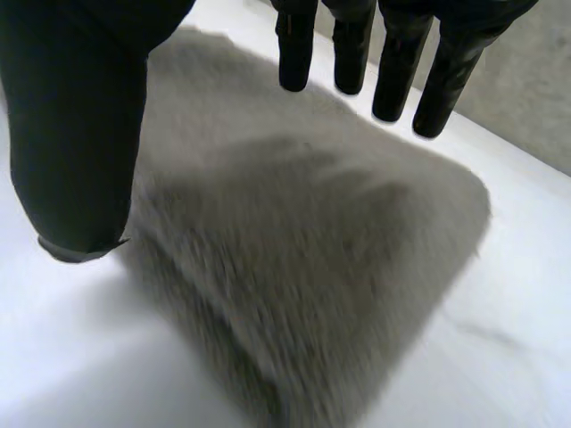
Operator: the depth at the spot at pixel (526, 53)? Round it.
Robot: 54 centimeters from the camera.
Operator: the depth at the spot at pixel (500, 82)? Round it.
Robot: 57 centimeters from the camera.
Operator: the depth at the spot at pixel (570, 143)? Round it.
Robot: 53 centimeters from the camera.
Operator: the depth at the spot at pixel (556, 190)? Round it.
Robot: 43 centimeters from the camera.
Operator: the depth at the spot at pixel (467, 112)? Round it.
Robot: 62 centimeters from the camera.
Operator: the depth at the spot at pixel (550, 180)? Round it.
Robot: 46 centimeters from the camera.
